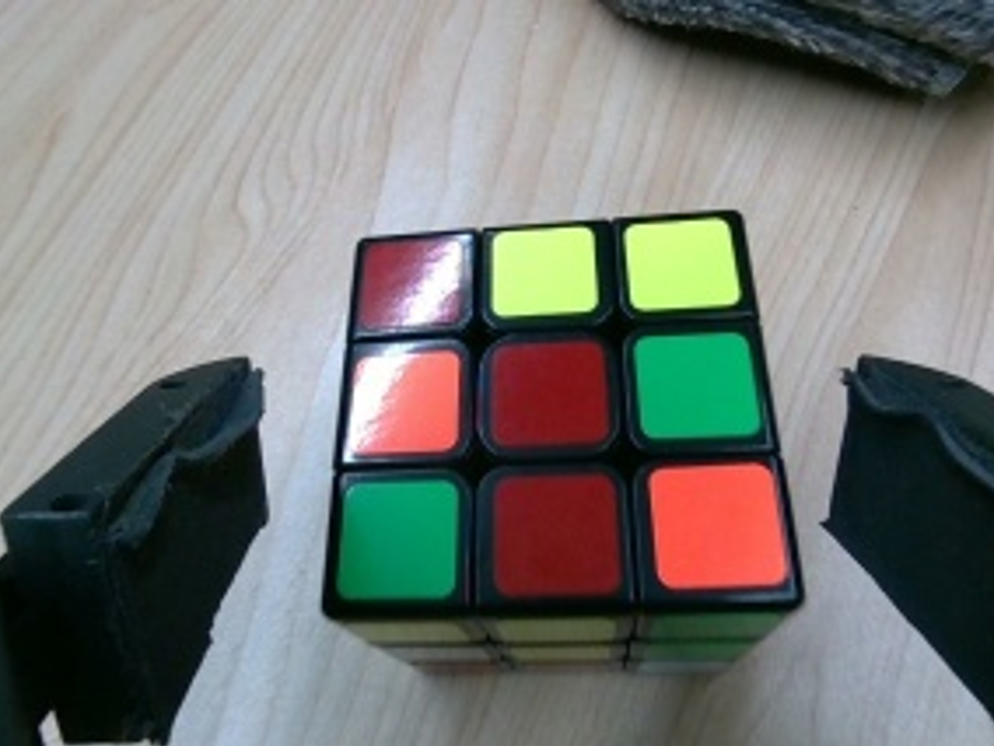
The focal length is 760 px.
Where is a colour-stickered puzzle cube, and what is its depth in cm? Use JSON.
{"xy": [561, 534], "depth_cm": 8.8}
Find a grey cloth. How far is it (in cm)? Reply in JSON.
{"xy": [915, 43], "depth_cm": 17.1}
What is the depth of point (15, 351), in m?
0.185
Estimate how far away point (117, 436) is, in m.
0.081
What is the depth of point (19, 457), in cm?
17.2
